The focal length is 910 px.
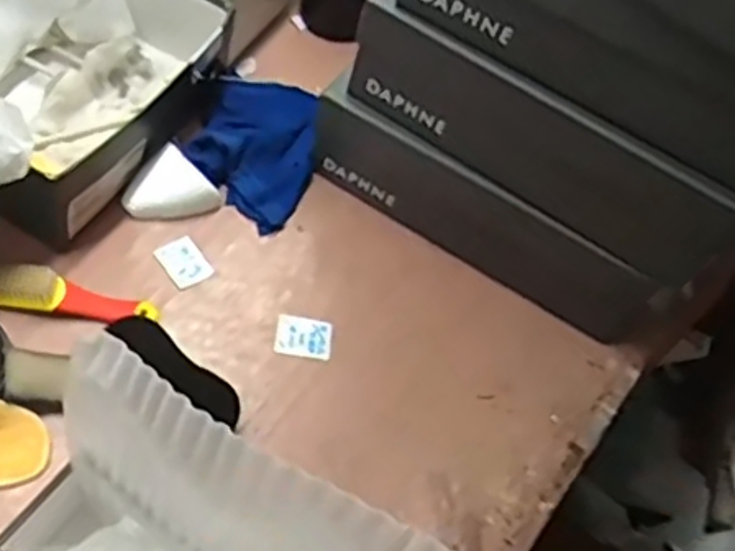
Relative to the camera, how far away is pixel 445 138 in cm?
75.5

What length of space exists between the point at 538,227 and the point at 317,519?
14.53 inches

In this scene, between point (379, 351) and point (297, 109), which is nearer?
point (379, 351)

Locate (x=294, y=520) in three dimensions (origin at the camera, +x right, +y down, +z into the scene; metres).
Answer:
(-0.038, 0.127, 0.472)

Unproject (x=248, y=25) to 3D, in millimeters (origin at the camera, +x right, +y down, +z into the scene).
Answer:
(-127, -262, 971)

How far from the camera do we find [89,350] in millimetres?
497

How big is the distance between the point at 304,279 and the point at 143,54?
0.937ft

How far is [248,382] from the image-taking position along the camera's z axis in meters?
0.725

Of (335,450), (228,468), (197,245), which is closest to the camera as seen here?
(228,468)

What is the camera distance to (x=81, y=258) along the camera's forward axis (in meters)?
0.752

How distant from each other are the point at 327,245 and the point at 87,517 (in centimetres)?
31.4

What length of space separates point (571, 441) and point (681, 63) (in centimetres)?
29.6

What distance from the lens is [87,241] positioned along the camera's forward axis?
2.489 ft

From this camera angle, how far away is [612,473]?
3.739 feet

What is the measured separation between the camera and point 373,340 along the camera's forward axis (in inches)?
30.33

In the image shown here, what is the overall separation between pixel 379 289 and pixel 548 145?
175 mm

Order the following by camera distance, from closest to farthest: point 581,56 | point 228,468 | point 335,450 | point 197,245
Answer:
point 228,468 → point 581,56 → point 335,450 → point 197,245

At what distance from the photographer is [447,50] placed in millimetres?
701

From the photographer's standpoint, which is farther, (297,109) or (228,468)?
(297,109)

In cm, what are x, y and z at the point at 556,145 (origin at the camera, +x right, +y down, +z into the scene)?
(12.8, -9.1, 70.6)

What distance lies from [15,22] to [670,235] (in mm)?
567

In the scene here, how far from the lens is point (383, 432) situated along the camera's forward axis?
732 mm
